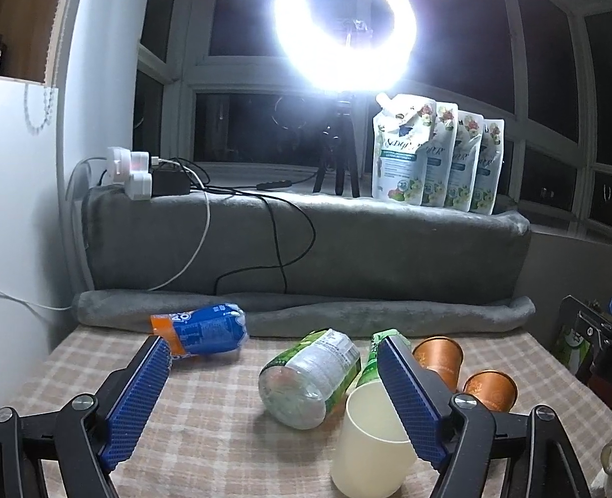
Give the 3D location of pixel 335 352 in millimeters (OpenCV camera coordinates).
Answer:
(33, 108, 313)

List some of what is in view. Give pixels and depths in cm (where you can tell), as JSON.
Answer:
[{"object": "cloth", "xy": [205, 424], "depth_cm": 27.6}, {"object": "blue-orange bottle", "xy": [203, 331], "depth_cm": 36.1}, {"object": "ring light", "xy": [348, 22]}, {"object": "cream plastic cup", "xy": [373, 444], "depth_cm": 18.2}, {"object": "clear bottle", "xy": [311, 384]}, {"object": "grey rolled blanket", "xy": [306, 314], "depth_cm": 45.3}]

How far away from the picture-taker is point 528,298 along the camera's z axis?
1.673 feet

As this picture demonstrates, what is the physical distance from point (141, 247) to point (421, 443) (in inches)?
18.59

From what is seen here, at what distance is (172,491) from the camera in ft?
0.616

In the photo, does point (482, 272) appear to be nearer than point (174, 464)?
No

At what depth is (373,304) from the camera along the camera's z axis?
47.7cm

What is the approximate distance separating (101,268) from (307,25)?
553 mm

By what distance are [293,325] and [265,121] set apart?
955 millimetres

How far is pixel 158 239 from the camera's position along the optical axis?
1.437 feet

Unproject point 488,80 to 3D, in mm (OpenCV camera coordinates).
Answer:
(927, -828, 1173)

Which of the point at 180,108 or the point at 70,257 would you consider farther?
the point at 180,108

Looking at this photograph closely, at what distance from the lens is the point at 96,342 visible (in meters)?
0.363

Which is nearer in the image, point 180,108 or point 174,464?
point 174,464

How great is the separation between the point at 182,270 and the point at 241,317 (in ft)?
0.440

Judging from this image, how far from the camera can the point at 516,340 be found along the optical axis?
468mm

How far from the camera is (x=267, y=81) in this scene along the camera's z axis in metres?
1.045

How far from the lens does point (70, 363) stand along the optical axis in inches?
12.10
